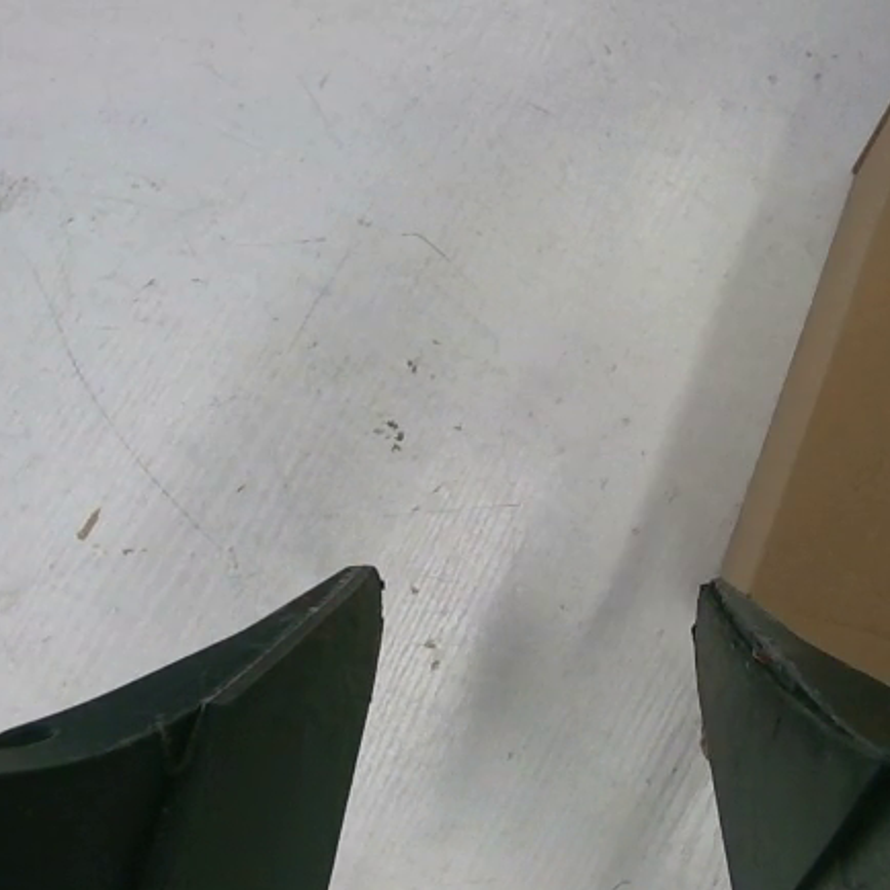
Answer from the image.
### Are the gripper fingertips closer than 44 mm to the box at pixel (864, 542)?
No.

